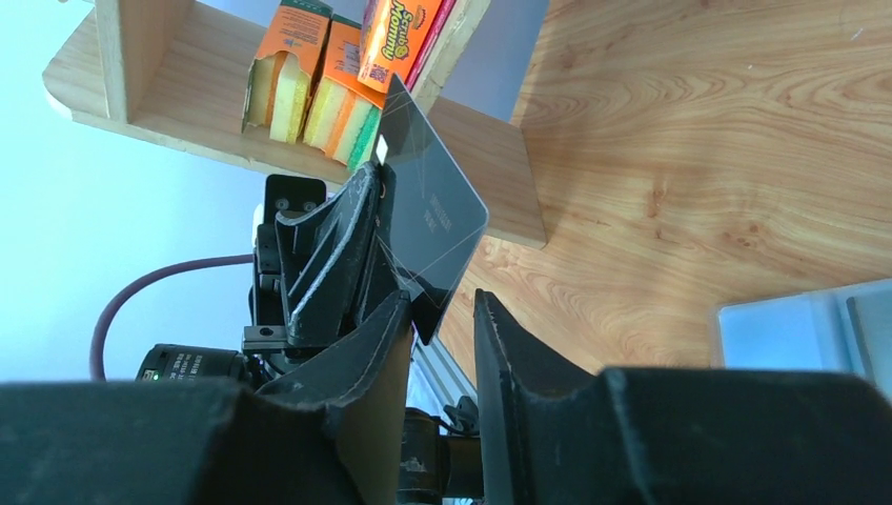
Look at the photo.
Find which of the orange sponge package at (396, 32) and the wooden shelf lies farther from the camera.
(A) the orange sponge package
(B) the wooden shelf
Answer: B
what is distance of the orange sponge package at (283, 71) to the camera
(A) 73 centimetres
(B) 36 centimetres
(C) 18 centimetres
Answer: B
